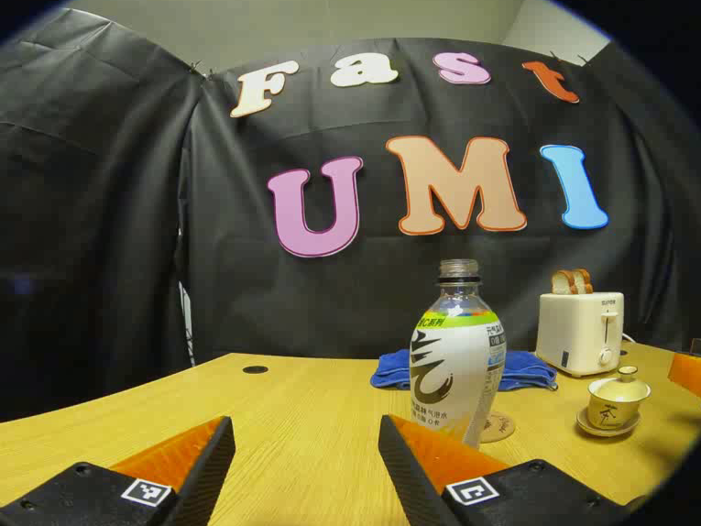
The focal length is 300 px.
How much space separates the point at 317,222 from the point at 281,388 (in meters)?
0.512

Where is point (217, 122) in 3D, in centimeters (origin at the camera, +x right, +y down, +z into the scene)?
(-43.4, -57.5, 84.2)

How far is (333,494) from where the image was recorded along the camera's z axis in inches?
6.49

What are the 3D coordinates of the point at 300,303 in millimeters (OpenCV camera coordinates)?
(-135, 124, 772)

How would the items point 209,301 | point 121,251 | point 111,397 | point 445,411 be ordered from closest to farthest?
point 445,411
point 111,397
point 121,251
point 209,301

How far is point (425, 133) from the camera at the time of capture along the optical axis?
0.779 metres

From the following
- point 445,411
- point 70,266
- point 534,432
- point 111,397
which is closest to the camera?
point 445,411

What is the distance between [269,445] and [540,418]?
325 mm

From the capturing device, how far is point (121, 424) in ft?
0.741

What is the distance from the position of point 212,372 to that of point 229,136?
81.8cm

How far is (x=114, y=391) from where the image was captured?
1.507ft

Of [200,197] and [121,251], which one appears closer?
[121,251]

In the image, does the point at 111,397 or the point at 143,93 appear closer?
the point at 111,397

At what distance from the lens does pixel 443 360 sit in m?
0.165

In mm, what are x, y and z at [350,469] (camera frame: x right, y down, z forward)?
(8, 211, 206)

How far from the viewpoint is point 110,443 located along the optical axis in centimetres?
17.5

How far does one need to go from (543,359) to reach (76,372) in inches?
40.42

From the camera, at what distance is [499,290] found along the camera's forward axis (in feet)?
2.263

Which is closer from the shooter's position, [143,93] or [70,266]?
[70,266]

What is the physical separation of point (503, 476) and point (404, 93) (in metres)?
1.049

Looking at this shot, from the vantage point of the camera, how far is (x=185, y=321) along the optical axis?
27.74 inches

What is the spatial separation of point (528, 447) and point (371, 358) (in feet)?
1.848

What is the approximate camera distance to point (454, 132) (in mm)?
769
